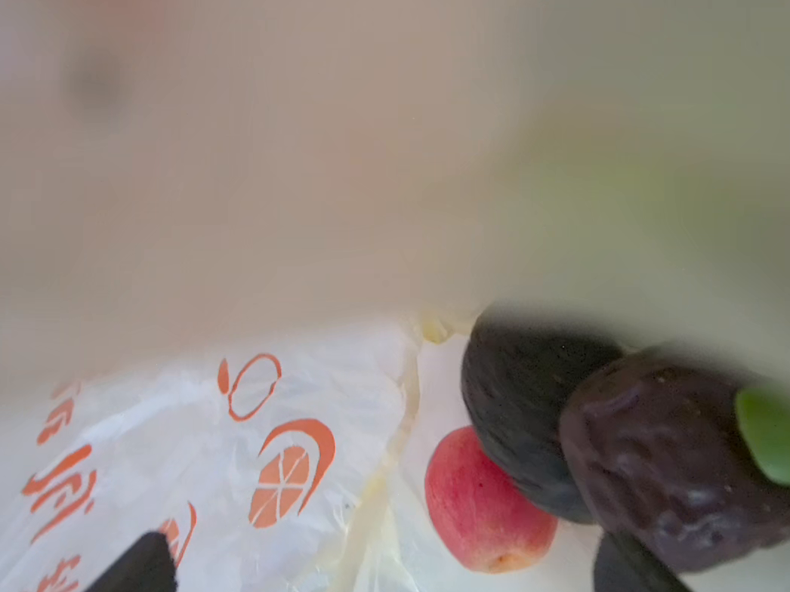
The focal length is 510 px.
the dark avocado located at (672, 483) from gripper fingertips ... 7.1 cm
